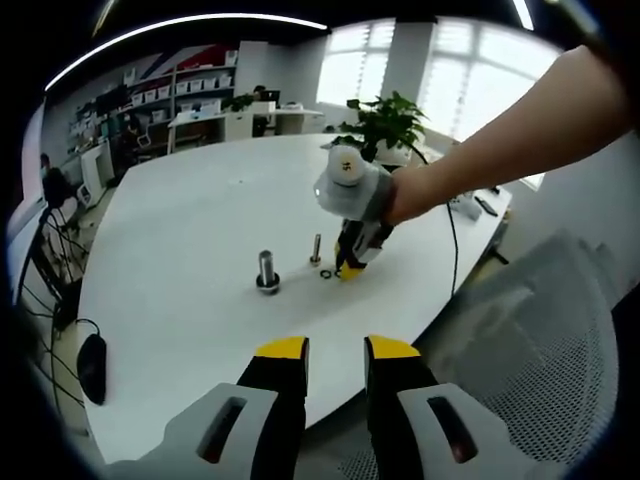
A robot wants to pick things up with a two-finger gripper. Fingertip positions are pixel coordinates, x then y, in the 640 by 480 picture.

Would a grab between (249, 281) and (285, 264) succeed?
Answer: Yes

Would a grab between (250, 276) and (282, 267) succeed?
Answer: Yes

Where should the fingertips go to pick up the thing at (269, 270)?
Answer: [[253, 282], [281, 261]]

